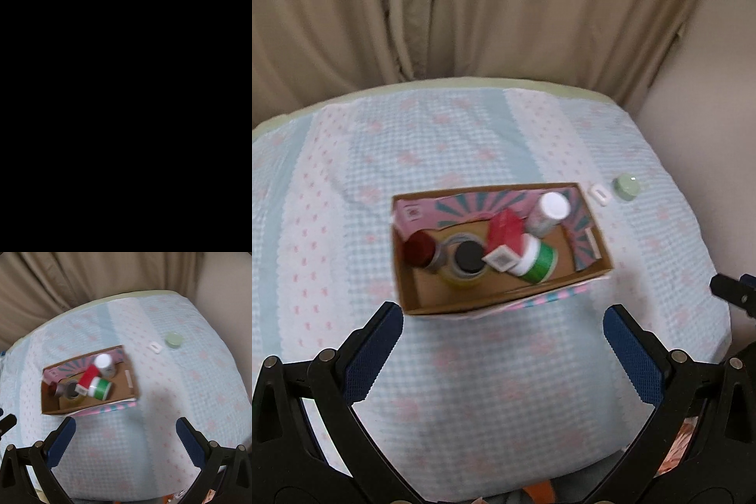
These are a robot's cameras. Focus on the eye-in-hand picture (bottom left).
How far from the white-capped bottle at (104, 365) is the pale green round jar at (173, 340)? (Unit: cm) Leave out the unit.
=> 28.3
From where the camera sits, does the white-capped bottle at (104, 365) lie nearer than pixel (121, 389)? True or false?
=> true
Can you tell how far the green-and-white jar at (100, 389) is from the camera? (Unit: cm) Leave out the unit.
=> 34.8
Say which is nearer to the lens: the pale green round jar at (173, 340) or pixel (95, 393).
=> pixel (95, 393)
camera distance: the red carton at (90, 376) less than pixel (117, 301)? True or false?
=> true
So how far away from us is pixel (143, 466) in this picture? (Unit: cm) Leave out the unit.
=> 29.6
